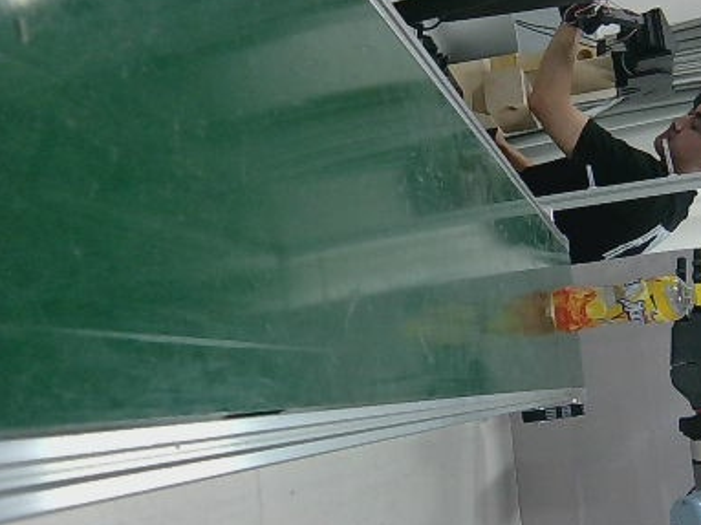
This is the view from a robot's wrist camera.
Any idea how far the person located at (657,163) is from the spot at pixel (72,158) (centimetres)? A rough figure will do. About 181 centimetres.
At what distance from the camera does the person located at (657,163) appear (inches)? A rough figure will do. 73 inches.
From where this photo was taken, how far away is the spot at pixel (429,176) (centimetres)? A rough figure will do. The spot at pixel (429,176) sits about 63 centimetres away.
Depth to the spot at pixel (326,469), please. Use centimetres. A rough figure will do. Somewhere near 88 centimetres.
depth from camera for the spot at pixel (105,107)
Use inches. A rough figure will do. It's about 10 inches away.
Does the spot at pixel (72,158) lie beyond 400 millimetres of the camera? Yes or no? No.
